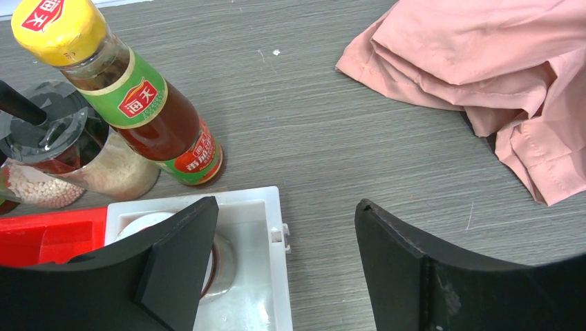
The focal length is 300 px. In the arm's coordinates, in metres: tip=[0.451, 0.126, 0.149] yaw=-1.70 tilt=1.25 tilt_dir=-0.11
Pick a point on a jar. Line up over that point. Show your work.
Jar: pixel (220, 272)
Going straight down, the gripper lands at: (294, 242)
Error right in the picture ≈ -0.056 m
Error up in the picture ≈ -0.026 m
Picture right, in the arm's axes = (cos(yaw), sin(yaw)) = (cos(-1.70), sin(-1.70)) = (-0.129, -0.992)
Picture up, in the arm's axes = (-sin(yaw), cos(yaw)) = (0.992, -0.129)
Move = error right * picture right + error up * picture up = -0.056 * (-0.129, -0.992) + (-0.026) * (0.992, -0.129) = (-0.019, 0.059) m
New position = tip + move = (0.451, 0.126) + (-0.019, 0.059) = (0.432, 0.185) m
Distance to move = sqrt((-0.019)^2 + 0.059^2) = 0.062 m
Already lined up (within 0.02 m)? 0.062 >= 0.02, so no
